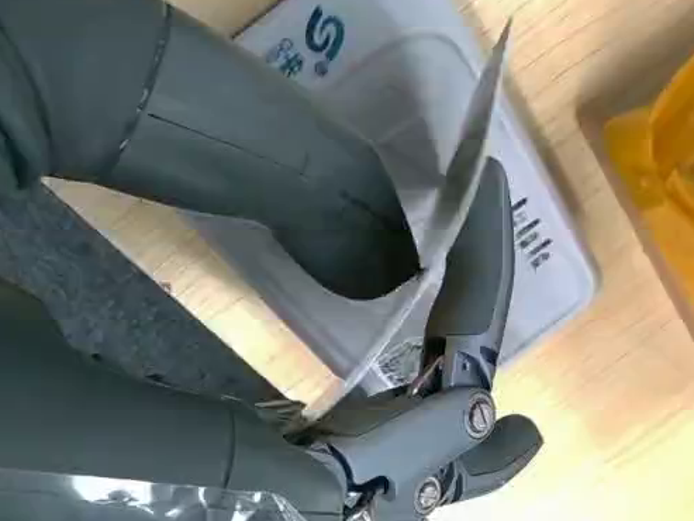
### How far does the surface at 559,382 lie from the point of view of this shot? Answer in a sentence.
It's about 23.5 cm away.

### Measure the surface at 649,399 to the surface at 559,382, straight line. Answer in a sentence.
I'd say 4.9 cm.

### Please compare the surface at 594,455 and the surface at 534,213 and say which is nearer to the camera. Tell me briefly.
The surface at 534,213.

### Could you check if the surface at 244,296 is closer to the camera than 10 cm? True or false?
false

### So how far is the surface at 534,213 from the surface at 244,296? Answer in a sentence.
I get 9.4 cm.

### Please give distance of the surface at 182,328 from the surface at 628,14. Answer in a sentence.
That's roughly 89.6 cm.

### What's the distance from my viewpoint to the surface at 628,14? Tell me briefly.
Maybe 18.0 cm.

